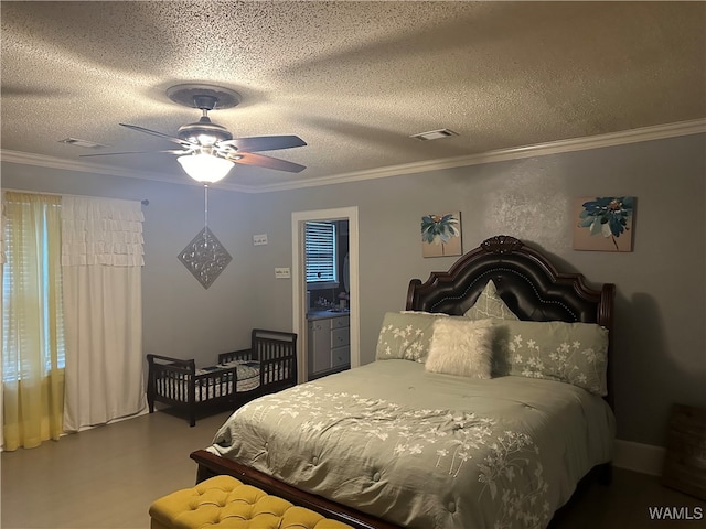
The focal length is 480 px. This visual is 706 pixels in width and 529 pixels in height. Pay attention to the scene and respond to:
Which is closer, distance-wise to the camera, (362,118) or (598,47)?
(598,47)

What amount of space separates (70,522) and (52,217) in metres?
2.46

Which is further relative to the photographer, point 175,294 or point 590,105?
point 175,294

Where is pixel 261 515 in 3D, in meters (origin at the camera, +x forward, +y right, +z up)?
(2.02, -0.38, -1.05)

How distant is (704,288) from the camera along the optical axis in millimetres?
3170

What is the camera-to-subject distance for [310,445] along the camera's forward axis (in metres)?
2.35

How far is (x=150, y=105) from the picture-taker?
2699mm

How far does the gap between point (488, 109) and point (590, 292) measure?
1536 millimetres

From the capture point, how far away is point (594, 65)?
2215mm

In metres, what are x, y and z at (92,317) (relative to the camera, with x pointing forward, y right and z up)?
(4.32, -2.33, -0.48)

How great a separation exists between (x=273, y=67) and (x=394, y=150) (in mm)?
1840

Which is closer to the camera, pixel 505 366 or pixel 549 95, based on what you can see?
pixel 549 95

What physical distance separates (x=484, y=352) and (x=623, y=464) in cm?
137

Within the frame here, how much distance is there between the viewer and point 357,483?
213 cm

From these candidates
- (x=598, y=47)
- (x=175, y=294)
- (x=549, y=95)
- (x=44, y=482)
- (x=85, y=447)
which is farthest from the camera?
(x=175, y=294)

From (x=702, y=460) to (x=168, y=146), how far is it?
4.20 m

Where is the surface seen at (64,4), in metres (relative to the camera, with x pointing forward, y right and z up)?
(1.66, -0.99, 0.90)

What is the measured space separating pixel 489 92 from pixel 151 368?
399cm

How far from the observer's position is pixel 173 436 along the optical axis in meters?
4.14

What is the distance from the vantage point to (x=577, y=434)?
2.68 m

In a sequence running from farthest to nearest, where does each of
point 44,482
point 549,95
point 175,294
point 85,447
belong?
point 175,294
point 85,447
point 44,482
point 549,95

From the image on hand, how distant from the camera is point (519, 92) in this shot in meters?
2.57

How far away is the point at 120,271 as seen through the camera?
14.9ft
